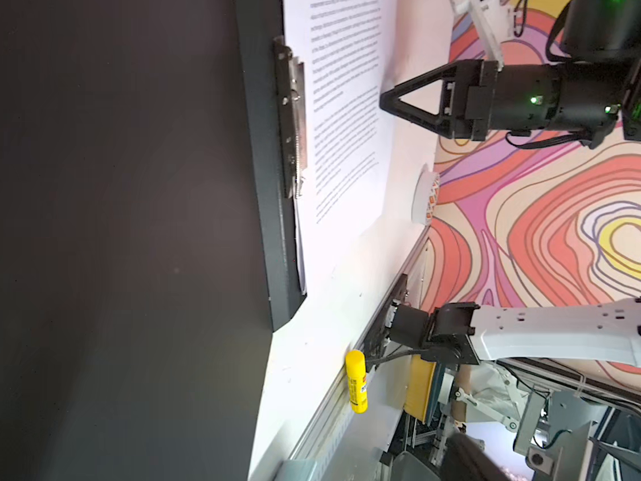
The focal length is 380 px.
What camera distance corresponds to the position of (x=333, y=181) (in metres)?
0.359

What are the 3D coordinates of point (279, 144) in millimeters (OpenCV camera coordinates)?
(-29, -61, 262)

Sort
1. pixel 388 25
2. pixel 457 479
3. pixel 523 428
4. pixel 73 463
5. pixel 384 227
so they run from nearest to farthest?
pixel 457 479, pixel 73 463, pixel 388 25, pixel 384 227, pixel 523 428

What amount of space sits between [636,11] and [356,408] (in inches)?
19.35

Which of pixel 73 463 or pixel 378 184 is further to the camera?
pixel 378 184

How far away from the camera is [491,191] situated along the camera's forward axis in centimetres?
83.2

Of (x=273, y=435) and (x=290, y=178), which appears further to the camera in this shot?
(x=273, y=435)

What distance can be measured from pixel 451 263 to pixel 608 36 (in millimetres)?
640

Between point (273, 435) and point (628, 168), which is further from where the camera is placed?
point (628, 168)

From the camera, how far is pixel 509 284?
2.938ft

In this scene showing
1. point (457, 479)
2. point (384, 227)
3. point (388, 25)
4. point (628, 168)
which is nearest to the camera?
point (457, 479)

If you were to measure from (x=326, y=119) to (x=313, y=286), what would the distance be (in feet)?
0.476

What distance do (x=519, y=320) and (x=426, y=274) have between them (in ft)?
1.428

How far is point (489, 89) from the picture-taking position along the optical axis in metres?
0.361

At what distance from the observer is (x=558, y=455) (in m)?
0.940

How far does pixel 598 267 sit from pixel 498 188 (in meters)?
0.229

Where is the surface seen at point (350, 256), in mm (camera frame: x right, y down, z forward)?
(33, 17, 457)

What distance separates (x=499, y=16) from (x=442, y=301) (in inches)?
28.26

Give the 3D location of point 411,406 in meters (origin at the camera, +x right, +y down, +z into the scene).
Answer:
(0.256, 0.448, 1.140)

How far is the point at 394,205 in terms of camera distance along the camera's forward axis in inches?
23.34

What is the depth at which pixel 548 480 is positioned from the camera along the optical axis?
0.934 m

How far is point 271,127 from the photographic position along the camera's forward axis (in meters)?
0.248

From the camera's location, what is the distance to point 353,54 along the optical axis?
34.4 cm
